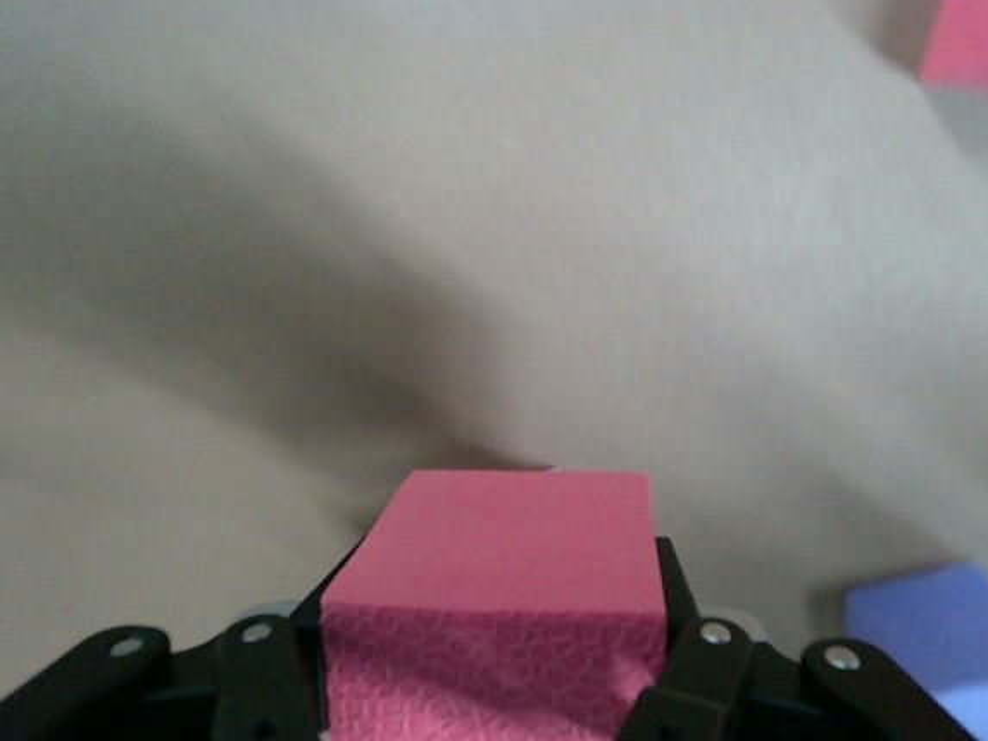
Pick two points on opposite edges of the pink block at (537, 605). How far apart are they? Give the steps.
True size ≈ 5.9 cm
Endpoints: (323, 605), (662, 605)
Size in pixels = 662 - 323 = 339 px
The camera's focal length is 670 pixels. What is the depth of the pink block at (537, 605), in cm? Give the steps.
Depth = focal length × true size / size in pixels = 670 × 5.9 / 339 = 11.7 cm
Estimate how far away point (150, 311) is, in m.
0.237
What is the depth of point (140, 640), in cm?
10.5
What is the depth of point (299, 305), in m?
0.240
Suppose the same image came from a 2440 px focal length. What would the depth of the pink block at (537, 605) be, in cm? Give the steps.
Depth = focal length × true size / size in pixels = 2440 × 5.9 / 339 = 42.5 cm
